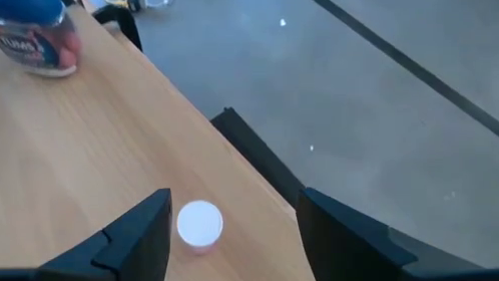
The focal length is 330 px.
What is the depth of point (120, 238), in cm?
7.0
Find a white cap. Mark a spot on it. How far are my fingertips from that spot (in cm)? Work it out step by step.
Where the fingertips would meet: at (241, 200), depth ≈ 10.9 cm
White cap: at (199, 226), depth ≈ 18.3 cm
Forward = object depth - fingertip depth = 18.3 - 10.9 = 7.4 cm
Right of the fingertips ≈ -1.6 cm
Down from the fingertips ≈ 2.7 cm
Total distance = √(forward² + right² + down²) = √(7.4² + (-1.6)² + 2.7²) = 8.0 cm
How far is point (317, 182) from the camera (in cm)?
129.4
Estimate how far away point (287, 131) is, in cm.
139.1
